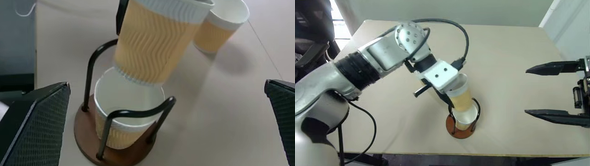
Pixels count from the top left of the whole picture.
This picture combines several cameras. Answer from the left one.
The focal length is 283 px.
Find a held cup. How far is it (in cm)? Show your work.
Location: (159, 29)
Edge pixels: (122, 22), (190, 42)
Span in the image = sqrt((190 - 122)^2 + (42 - 22)^2) = 71 px
Actual span ≈ 6.1 cm
Depth = focal length * actual span / span in the image = 283 * 6.1 / 71 = 24.3 cm
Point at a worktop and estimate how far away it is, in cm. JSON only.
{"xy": [285, 34], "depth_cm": 55.6}
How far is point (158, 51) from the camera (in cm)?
23.7
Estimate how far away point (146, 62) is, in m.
0.246
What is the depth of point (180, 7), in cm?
21.0
